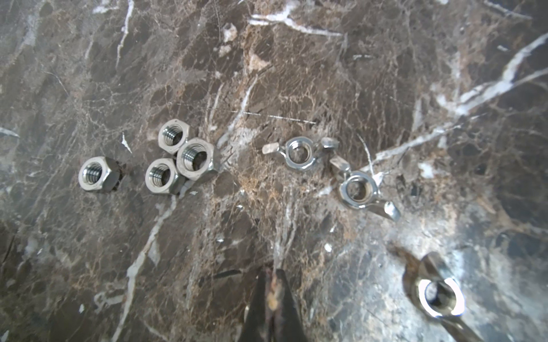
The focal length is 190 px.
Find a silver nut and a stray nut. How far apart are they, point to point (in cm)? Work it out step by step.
Silver nut: pixel (100, 170), depth ≈ 13.4 cm
Stray nut: pixel (198, 156), depth ≈ 13.0 cm
Gap in the image plane ≈ 7.1 cm
Depth gap = 13.4 - 13.0 = 0.4 cm
Straight-line distance = √(gap in the image plane² + depth gap²) = √(7.1² + 0.4²) = 7.1 cm
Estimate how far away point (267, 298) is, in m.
0.073
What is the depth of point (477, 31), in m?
0.120
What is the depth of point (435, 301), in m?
0.094
